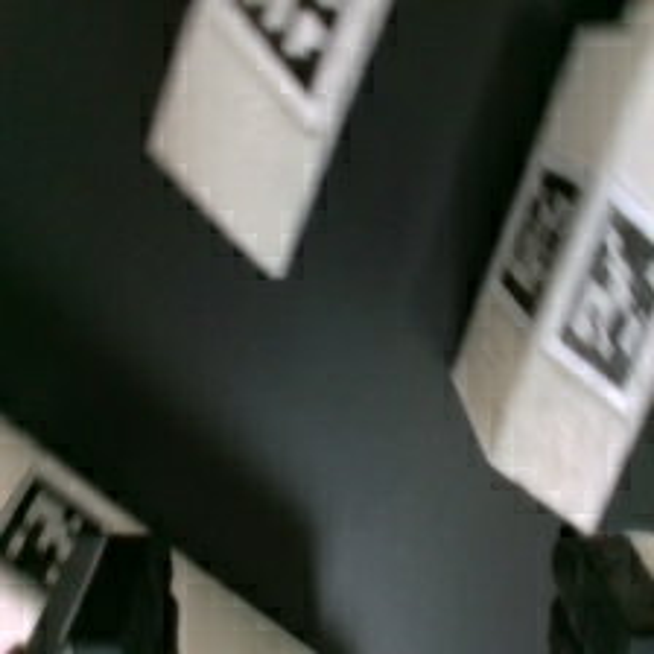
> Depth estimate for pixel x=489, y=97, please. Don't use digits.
one hundred twenty-nine millimetres
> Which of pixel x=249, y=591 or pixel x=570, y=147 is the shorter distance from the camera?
pixel x=570, y=147
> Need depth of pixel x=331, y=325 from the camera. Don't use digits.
one hundred thirty-six millimetres
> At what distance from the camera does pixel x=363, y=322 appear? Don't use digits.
one hundred thirty-seven millimetres
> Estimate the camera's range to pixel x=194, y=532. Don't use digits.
one hundred forty-seven millimetres
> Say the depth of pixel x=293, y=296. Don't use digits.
one hundred thirty-four millimetres
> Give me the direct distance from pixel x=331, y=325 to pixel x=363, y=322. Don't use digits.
ten millimetres
